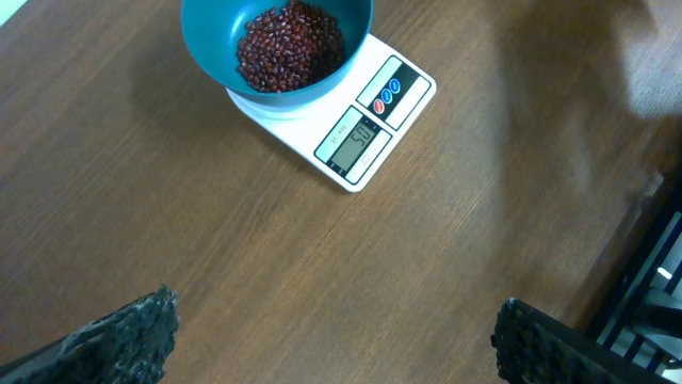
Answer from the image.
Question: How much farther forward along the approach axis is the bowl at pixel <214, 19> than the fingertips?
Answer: 302 millimeters

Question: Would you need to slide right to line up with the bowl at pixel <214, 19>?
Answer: no

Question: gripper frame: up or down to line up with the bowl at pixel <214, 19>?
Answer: up

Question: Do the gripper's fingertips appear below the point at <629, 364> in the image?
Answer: no

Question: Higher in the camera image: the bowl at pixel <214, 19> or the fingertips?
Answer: the bowl at pixel <214, 19>

